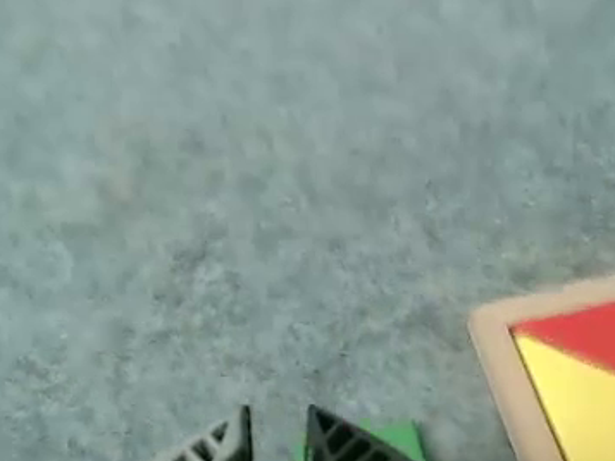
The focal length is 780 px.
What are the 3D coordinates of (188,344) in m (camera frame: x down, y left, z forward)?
(0.038, 0.039, 0.257)

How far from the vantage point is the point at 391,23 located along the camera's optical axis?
0.361 m

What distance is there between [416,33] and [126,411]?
0.211 m

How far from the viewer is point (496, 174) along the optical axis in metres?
0.289

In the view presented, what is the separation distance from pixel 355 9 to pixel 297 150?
0.096 meters

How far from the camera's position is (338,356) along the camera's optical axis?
0.805 feet

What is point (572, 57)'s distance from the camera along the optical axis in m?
0.327

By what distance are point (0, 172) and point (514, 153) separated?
8.11 inches

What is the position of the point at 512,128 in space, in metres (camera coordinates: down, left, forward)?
(-0.040, -0.080, 0.304)

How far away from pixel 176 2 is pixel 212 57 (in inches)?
2.04

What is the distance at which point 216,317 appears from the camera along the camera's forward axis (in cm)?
26.3

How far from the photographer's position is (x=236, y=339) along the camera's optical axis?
0.838 ft

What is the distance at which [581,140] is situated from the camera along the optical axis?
0.295m

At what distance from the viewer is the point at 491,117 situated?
0.310 m

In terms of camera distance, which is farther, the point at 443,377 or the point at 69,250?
the point at 69,250

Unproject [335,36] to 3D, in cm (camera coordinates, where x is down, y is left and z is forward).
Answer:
(-8.7, -1.3, 36.0)

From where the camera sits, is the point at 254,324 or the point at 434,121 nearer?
the point at 254,324

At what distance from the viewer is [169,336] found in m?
0.260

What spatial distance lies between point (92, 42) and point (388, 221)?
7.30 inches

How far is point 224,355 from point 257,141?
0.102m
